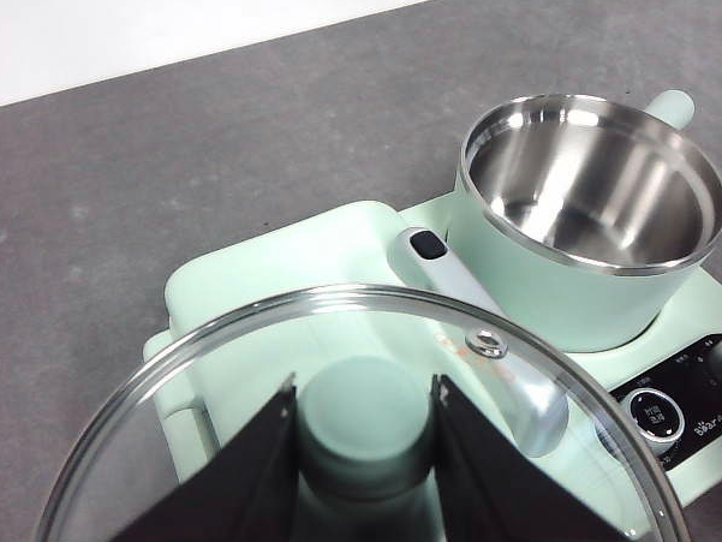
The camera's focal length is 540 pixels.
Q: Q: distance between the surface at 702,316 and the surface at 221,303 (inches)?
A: About 12.6 inches.
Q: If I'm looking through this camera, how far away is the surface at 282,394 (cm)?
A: About 11.0 centimetres.
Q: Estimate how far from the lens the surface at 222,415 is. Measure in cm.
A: About 17.8 centimetres.
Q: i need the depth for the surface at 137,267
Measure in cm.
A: About 45.5 centimetres.
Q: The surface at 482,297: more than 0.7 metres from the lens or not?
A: No.
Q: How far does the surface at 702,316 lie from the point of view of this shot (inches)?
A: About 14.6 inches.
